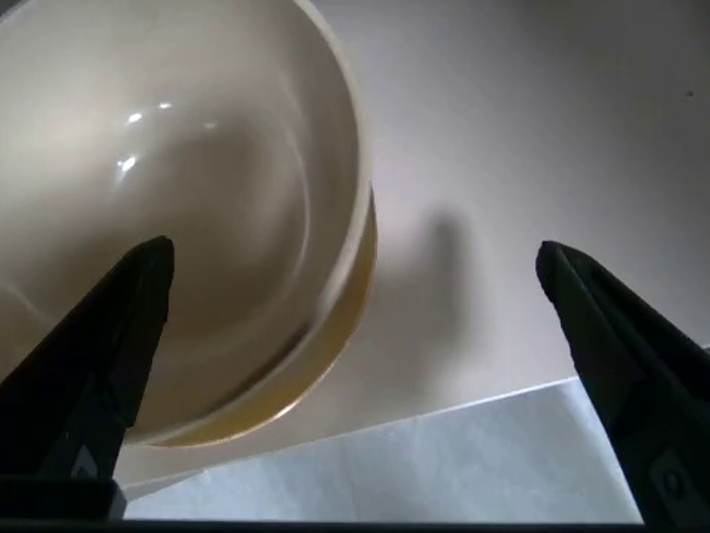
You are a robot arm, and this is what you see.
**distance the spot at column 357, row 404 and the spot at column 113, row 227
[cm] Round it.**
12

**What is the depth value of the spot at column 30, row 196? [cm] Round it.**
17

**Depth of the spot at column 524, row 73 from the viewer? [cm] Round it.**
22

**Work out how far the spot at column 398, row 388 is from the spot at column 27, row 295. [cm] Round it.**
14

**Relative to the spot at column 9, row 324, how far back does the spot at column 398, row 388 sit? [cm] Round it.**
4

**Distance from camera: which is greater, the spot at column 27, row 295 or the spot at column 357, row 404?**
spot at column 357, row 404

